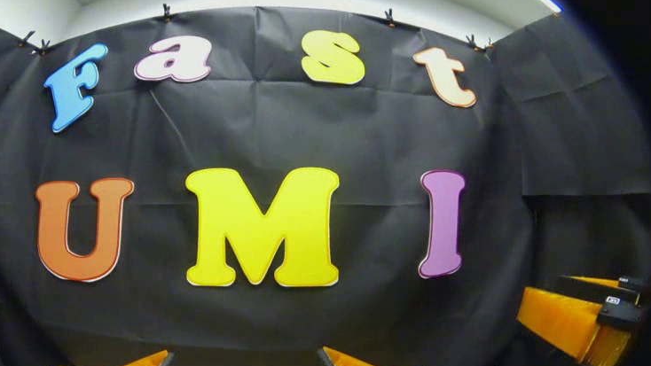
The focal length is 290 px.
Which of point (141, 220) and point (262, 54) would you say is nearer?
point (141, 220)

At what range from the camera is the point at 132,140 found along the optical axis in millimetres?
532

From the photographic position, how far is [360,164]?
0.647 metres

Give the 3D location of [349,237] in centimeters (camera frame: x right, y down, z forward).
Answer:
(5.3, 12.8, 59.1)

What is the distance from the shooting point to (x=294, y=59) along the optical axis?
2.274 ft

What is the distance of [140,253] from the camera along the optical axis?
1.536 ft

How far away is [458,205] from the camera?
670mm

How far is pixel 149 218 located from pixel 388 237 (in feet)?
1.722

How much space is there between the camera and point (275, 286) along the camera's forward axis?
0.524 meters

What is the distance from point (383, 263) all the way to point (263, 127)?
0.434 m

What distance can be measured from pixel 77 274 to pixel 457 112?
3.591 ft

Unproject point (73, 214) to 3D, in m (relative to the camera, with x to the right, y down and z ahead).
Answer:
(-0.567, 0.055, 0.447)

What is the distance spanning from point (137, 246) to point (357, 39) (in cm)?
88.7

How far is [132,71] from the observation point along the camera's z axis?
1.906ft

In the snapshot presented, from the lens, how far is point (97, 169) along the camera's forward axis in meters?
0.492

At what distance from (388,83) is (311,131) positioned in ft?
0.991

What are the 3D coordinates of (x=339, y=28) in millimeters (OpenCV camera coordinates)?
(83, -558, 772)

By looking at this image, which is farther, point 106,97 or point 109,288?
point 106,97

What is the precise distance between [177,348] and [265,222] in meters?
0.369

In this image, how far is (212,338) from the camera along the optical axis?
458 mm

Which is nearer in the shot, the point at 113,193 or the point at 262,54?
the point at 113,193
